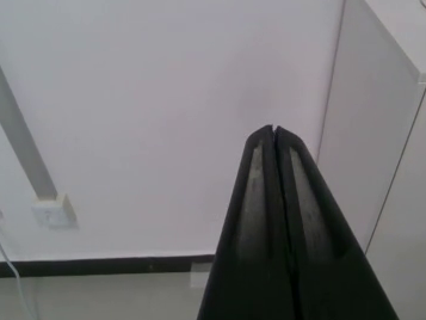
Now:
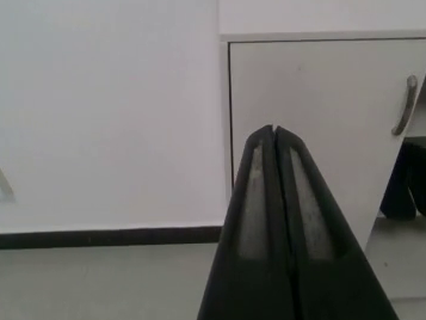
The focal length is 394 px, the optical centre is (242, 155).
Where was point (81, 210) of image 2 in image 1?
[148, 237]
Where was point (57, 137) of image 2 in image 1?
[135, 163]
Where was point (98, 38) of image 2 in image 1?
[198, 60]
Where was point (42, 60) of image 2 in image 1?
[132, 83]
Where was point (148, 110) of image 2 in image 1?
[238, 135]
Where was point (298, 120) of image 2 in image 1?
out of view
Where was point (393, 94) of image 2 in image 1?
out of view
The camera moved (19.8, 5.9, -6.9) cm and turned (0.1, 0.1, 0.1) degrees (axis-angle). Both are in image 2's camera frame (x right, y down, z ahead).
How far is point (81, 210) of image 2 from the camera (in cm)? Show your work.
Same point in image 1: (148, 237)
Lens distortion: small
Corrected for the turn = (148, 237) rotated by (-0.1, -0.1, -0.1) degrees = (147, 238)
Parallax in x = 147 - 81 = 66 px
Pixels from centre = 147 - 242 = -95 px
Depth = (focal length * move right - pixels from centre * move ahead) / parallax = (394 * 19.8 - (-95) * (-6.9)) / 66 = (7801.2 - 655.5) / 66 = 7145.7 / 66 = 108.3 cm
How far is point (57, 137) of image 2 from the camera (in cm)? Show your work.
Same point in image 1: (135, 163)
Lens distortion: small
Corrected for the turn = (135, 163) rotated by (-0.1, -0.1, -0.1) degrees = (134, 164)
Parallax in x = 134 - 57 = 77 px
Pixels from centre = 134 - 242 = -108 px
Depth = (focal length * move right - pixels from centre * move ahead) / parallax = (394 * 19.8 - (-108) * (-6.9)) / 77 = (7801.2 - 745.2) / 77 = 7056 / 77 = 91.6 cm
